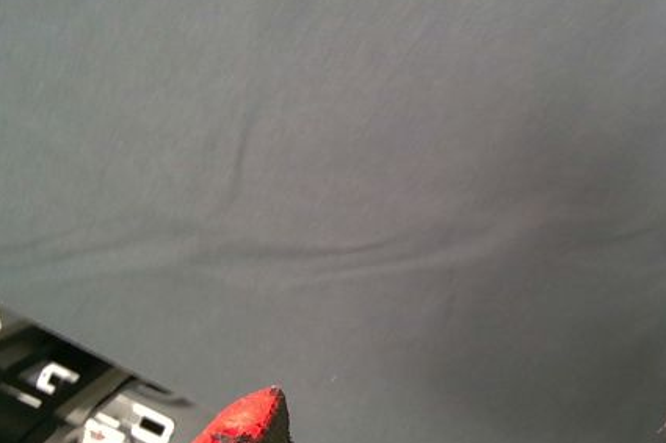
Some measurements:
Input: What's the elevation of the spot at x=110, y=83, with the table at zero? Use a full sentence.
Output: Relative to the table, the height of the spot at x=110, y=83 is 0.000 m.
